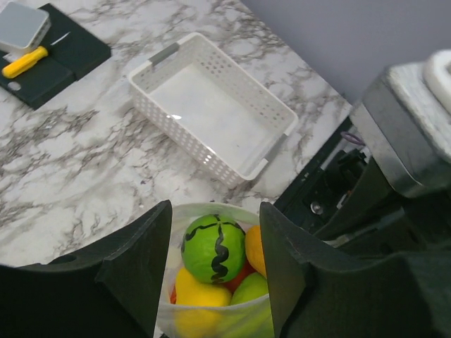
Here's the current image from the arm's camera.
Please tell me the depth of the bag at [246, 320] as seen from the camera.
10.5 inches
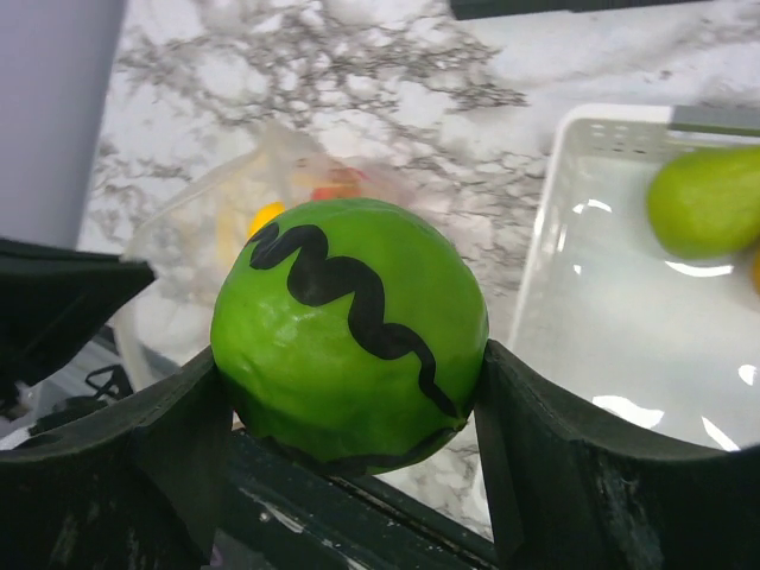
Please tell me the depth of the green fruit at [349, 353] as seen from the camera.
4.2 inches
